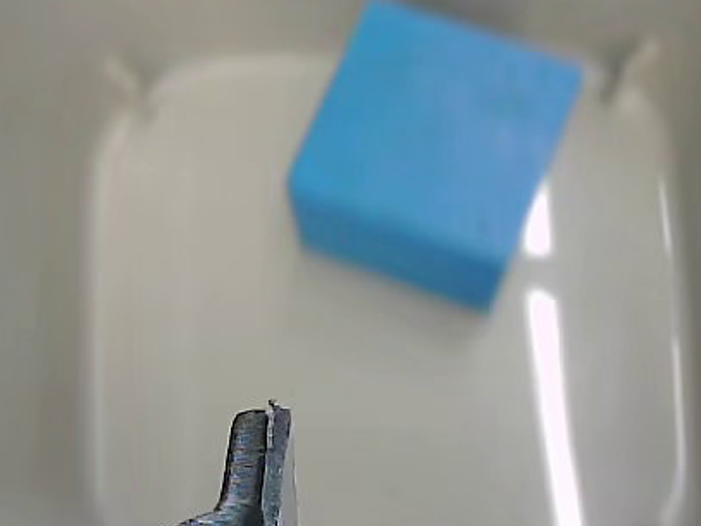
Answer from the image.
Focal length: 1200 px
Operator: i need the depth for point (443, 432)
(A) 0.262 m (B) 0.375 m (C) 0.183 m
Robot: A
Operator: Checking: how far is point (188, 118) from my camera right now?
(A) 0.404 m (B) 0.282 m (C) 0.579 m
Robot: B
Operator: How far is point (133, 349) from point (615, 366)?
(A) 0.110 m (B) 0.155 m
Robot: A
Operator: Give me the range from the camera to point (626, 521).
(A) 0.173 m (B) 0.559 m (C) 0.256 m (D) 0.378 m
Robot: C
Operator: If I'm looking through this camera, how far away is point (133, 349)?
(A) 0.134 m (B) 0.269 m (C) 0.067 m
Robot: B
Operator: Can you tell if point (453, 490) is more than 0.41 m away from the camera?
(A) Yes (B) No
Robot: B
